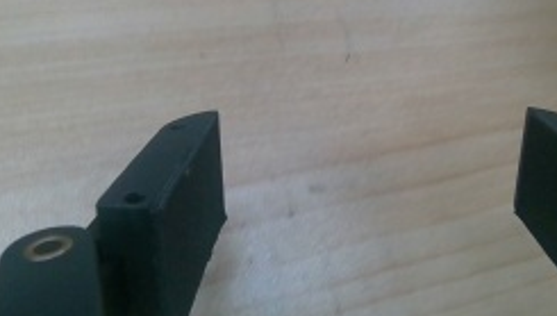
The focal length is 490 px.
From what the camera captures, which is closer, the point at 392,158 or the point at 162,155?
the point at 162,155

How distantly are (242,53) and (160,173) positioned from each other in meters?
0.080

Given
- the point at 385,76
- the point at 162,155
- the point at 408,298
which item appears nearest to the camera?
the point at 162,155

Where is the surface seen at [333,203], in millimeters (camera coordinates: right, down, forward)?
(15, 12, 132)

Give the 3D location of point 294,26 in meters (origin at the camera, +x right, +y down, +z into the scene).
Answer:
(0.005, -0.042, 0.153)

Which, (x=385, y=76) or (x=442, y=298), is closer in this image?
(x=442, y=298)

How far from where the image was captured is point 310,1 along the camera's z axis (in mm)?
158

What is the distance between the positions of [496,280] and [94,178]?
0.107 m

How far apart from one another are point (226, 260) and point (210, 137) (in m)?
0.044

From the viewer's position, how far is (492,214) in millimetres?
134

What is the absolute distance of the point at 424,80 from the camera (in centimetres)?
14.9

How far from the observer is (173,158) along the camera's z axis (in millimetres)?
82

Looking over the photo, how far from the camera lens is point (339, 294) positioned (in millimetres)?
123

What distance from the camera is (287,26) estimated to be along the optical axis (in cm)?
15.3

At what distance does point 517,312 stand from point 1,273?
0.377 ft

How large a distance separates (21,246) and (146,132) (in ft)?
0.228

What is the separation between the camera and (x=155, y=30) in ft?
0.489

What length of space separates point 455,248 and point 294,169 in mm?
48

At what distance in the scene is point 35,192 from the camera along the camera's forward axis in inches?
5.07

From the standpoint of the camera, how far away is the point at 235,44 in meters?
0.149

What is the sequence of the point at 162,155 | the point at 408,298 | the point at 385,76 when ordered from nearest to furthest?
1. the point at 162,155
2. the point at 408,298
3. the point at 385,76

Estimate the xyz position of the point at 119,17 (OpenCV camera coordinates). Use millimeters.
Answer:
(-48, -43, 150)
